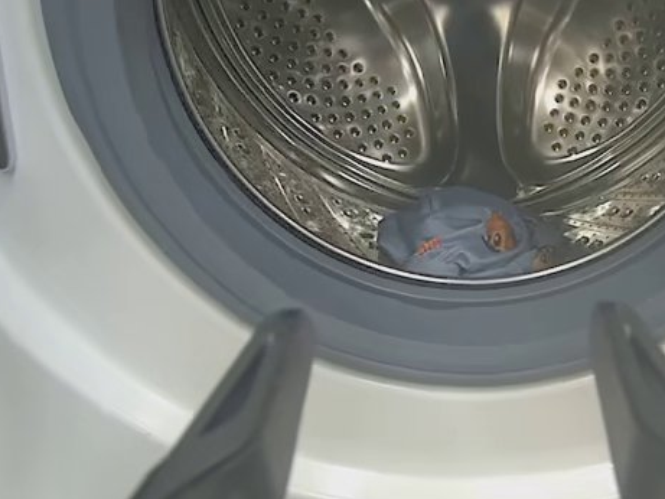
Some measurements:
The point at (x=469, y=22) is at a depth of 55.4 cm.
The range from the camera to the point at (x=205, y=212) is 34.0 cm.
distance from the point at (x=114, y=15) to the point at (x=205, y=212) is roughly 9.6 cm
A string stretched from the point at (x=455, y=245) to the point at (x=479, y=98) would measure 16.0 cm.
